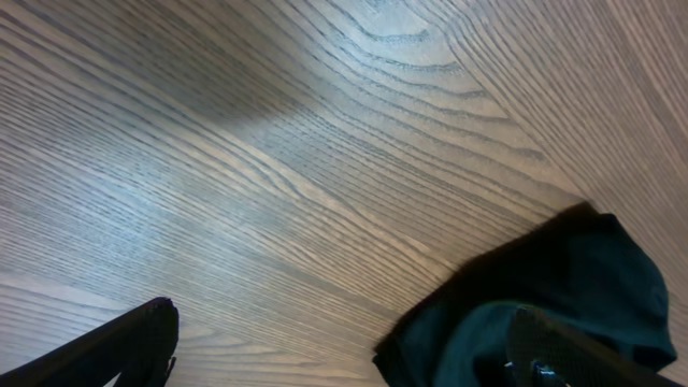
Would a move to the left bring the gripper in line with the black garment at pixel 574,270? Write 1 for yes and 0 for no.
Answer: 0
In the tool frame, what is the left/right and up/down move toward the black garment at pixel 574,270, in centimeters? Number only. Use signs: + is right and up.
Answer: [21.0, -13.0]
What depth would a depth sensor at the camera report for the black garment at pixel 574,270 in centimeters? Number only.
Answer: 31.8
